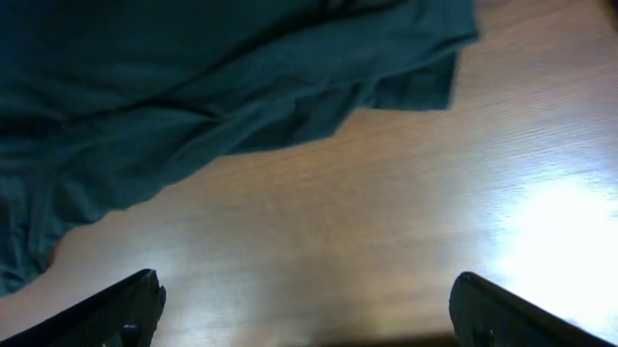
What depth does the camera see the point at <408, 146> at (mm)?
Answer: Around 292 millimeters
Could you check which is nearer to the camera, the point at <220, 311> or the point at <143, 69>?
Answer: The point at <143, 69>
Give me the range from the camera to the point at <232, 296>. Use mm.
Answer: Around 383 millimeters
For this image, is the camera closer to the point at <340, 202> or not, when compared with the point at <534, 329>? True or false?
Answer: False
